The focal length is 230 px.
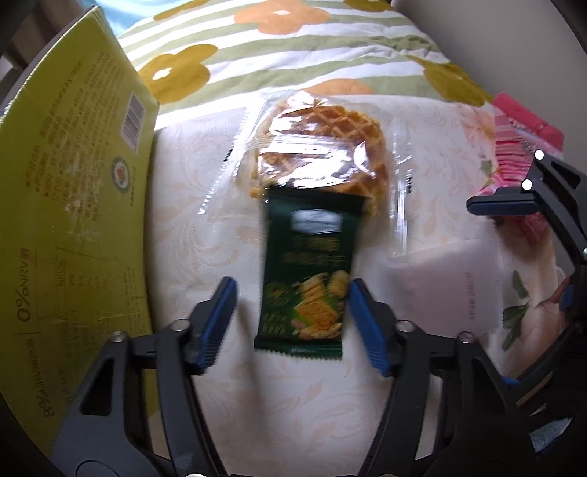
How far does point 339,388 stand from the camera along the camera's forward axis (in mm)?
121

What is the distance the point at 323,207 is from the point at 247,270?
0.065 m

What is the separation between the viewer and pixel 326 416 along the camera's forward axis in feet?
0.378

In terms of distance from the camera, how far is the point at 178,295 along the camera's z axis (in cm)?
13.6

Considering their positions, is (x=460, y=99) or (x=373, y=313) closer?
(x=373, y=313)

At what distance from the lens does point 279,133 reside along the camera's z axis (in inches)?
5.44

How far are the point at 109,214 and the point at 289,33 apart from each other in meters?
0.676

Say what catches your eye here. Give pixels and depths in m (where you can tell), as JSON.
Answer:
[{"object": "dark green cracker packet", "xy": [306, 271], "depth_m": 0.120}, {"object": "tablecloth", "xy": [293, 410], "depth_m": 0.117}, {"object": "yellow box", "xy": [69, 206]}]

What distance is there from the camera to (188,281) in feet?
0.456

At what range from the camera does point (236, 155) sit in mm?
156

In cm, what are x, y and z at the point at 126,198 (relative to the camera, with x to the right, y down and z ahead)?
(-10.9, -1.7, 11.8)

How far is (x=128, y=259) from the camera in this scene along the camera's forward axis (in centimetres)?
11.4

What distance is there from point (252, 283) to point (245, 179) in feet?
0.221

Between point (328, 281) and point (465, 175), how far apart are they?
0.165 m

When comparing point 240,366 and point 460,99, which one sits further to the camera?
point 460,99

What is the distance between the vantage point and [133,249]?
0.121 metres

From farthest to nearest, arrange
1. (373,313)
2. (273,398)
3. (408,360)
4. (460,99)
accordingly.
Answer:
(460,99), (273,398), (373,313), (408,360)

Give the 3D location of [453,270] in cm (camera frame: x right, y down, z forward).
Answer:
(10.6, 3.0, 12.1)
